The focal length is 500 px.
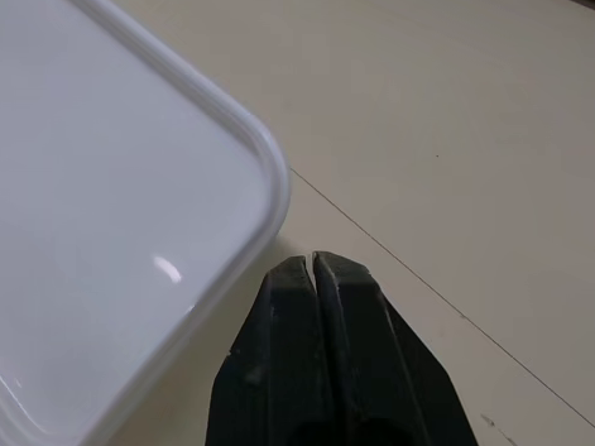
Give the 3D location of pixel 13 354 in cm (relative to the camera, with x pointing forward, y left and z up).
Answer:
(11.3, 6.8, -3.1)

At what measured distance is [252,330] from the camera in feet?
0.240

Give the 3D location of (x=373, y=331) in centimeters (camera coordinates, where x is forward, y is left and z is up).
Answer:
(7.0, -1.1, -1.5)

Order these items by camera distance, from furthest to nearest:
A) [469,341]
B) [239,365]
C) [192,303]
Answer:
[469,341]
[192,303]
[239,365]

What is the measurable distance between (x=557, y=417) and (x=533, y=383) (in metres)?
0.012

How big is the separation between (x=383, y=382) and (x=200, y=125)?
0.082 m

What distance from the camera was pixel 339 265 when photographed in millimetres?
86

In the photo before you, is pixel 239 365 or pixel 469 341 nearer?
pixel 239 365

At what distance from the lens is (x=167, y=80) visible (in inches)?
5.17

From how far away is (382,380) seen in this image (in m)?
0.064

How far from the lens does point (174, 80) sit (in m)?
0.130

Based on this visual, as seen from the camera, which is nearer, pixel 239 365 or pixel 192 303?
pixel 239 365

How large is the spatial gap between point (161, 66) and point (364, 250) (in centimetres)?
10.0

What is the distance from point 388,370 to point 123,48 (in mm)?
123

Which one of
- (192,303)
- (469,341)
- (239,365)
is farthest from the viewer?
(469,341)

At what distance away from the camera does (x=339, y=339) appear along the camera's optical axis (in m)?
0.069

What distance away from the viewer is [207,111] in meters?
0.124

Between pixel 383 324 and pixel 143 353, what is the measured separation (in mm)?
58

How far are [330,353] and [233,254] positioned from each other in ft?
0.147

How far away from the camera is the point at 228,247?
0.356ft

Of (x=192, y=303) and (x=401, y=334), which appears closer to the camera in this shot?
(x=401, y=334)

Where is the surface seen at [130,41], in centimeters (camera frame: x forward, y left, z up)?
(14.3, 5.0, 5.4)

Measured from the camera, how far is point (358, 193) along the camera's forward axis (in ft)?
0.677
